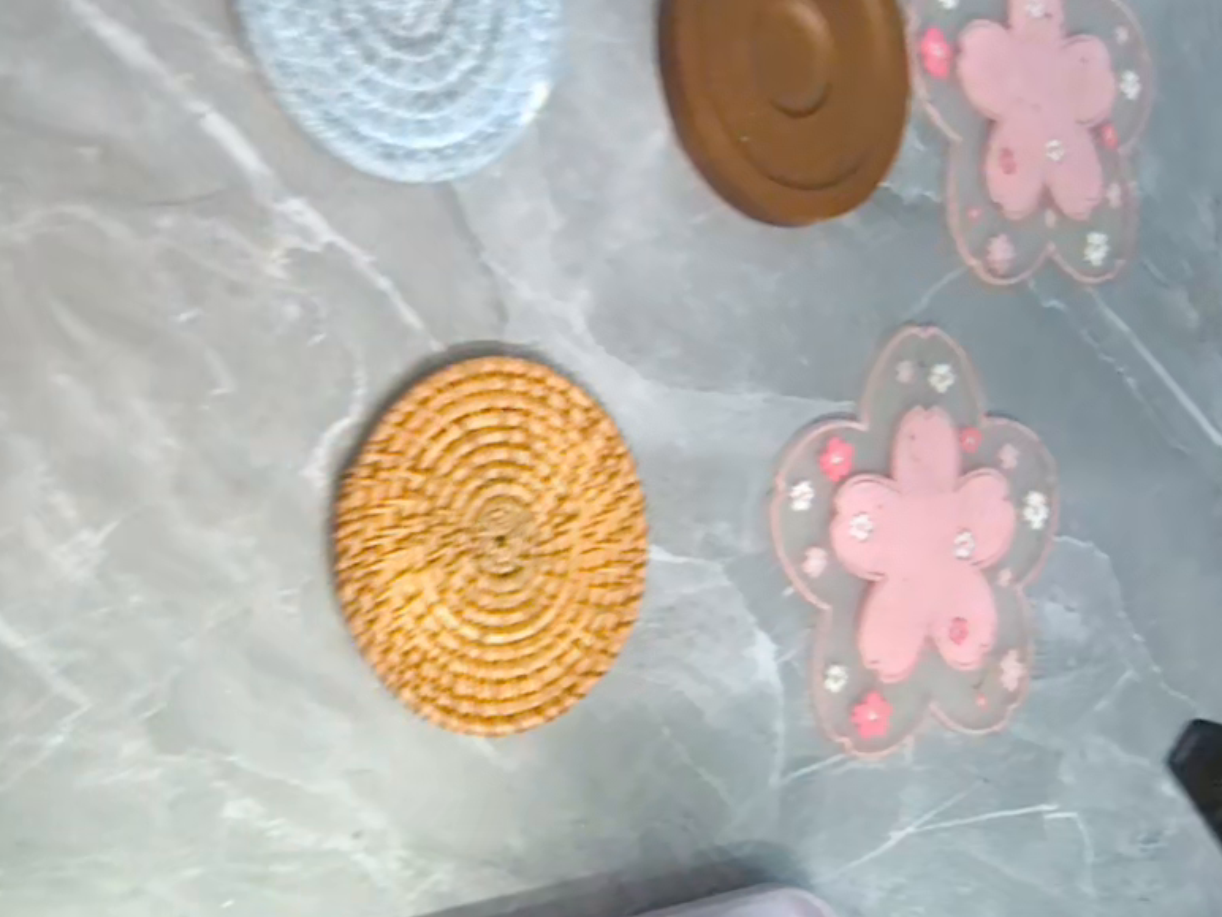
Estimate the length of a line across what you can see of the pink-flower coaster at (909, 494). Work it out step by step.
Real size: about 14.4 cm
Edges: (880, 357), (965, 731)
Size in pixels = sqrt((965 - 880)^2 + (731 - 357)^2) = 384 px
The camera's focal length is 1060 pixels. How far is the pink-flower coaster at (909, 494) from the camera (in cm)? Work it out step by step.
Distance = focal length * real size / size in pixels = 1060 * 14.4 / 384 = 39.8 cm
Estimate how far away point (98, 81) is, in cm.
27.8
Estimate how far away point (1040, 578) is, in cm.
44.8
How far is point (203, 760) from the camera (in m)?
0.289
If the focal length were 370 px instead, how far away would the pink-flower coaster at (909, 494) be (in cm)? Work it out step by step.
Distance = focal length * real size / size in pixels = 370 * 14.4 / 384 = 13.9 cm
